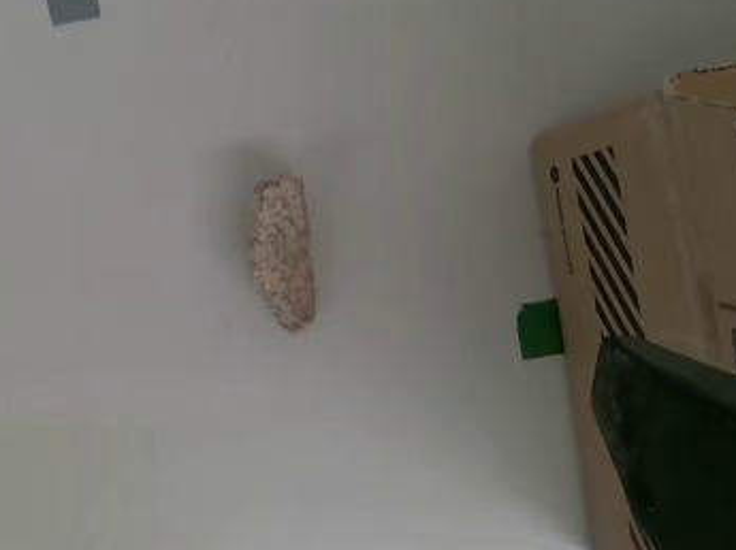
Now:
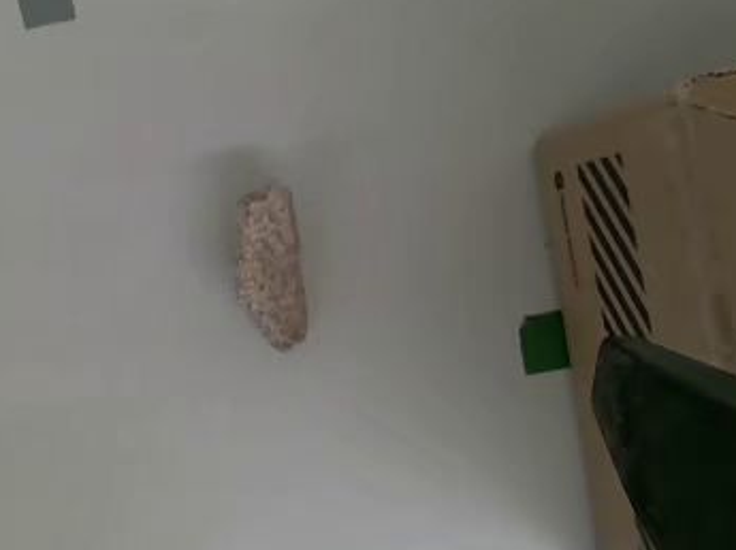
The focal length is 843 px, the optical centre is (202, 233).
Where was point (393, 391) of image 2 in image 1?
[396, 373]
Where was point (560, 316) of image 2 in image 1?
[555, 304]
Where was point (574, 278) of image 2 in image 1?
[569, 267]
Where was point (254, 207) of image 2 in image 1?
[268, 194]
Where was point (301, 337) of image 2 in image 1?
[310, 319]
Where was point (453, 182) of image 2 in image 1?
[454, 176]
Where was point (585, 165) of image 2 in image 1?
[579, 158]
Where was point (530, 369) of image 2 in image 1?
[526, 355]
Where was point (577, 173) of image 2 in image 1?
[571, 167]
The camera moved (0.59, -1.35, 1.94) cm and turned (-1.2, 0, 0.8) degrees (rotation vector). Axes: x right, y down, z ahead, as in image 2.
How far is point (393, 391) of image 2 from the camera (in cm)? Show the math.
In image 1: (396, 373)
Lens distortion: small
Corrected for the turn = (396, 373) rotated by (1.2, 0, -0.8) degrees = (397, 352)
Parallax in y = 352 - 391 = -39 px
Pixels from centre = 352 - 233 = 119 px
Depth = (focal length * move down - pixels from centre * move ahead) / parallax = (843 * (-1.35) - 119 * 1.94) / (-39) = (-1138.05 - 230.86) / (-39) = -1368.91 / (-39) = 35.1 cm
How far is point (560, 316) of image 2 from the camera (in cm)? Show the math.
In image 1: (555, 304)
Lens distortion: small
Corrected for the turn = (555, 304) rotated by (1.2, 0, -0.8) degrees = (555, 281)
Parallax in y = 281 - 316 = -35 px
Pixels from centre = 281 - 233 = 48 px
Depth = (focal length * move down - pixels from centre * move ahead) / parallax = (843 * (-1.35) - 48 * 1.94) / (-35) = (-1138.05 - 93.12) / (-35) = -1231.17 / (-35) = 35.2 cm
